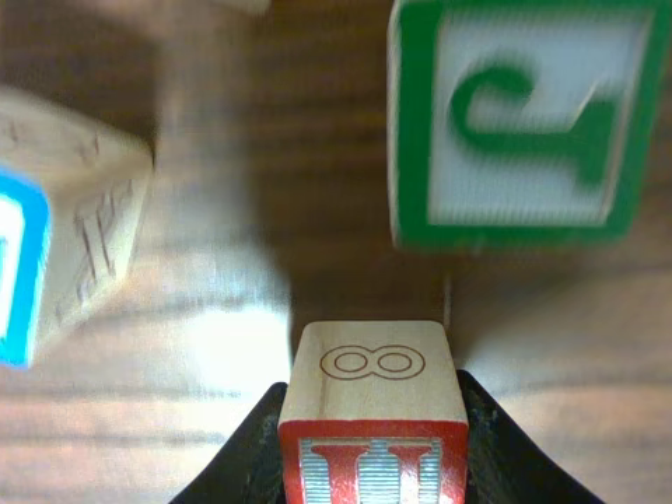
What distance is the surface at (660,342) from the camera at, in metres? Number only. 0.093
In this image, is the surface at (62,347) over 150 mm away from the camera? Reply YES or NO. NO
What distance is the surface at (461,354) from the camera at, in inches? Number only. 3.9
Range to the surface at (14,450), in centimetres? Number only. 12.0
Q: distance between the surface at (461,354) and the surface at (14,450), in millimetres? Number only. 115
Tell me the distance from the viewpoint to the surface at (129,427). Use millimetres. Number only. 114
